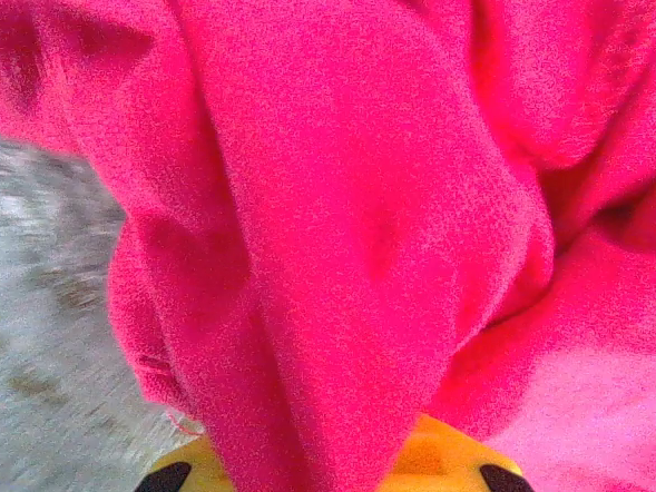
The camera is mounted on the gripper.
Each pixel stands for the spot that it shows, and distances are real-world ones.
distance the spot at pixel (57, 12) to the spot at pixel (31, 393): 7.3 centimeters
the spot at pixel (27, 145) vs the spot at pixel (282, 450) depth delta: 2.6 centimeters
true distance the spot at pixel (82, 86) to the spot at pixel (27, 145): 2.2 centimeters
3D dist the spot at pixel (0, 415) to the spot at pixel (282, 450): 5.9 centimeters
